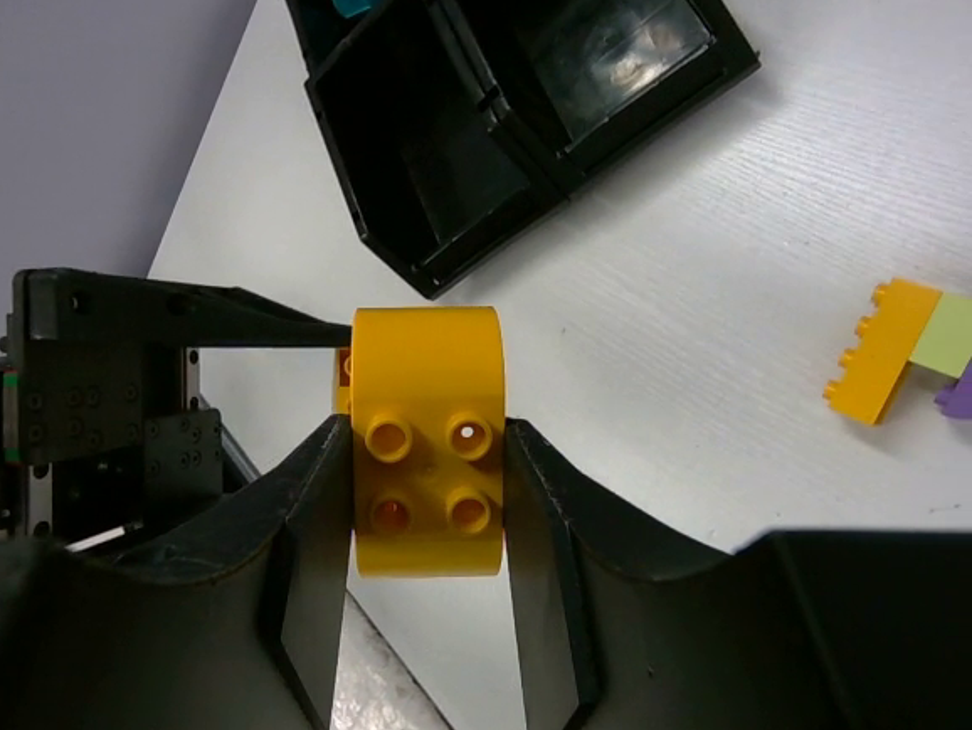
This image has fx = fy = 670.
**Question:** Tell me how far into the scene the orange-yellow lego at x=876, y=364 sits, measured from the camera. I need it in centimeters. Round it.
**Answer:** ~28 cm

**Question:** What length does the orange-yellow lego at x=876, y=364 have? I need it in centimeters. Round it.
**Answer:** ~6 cm

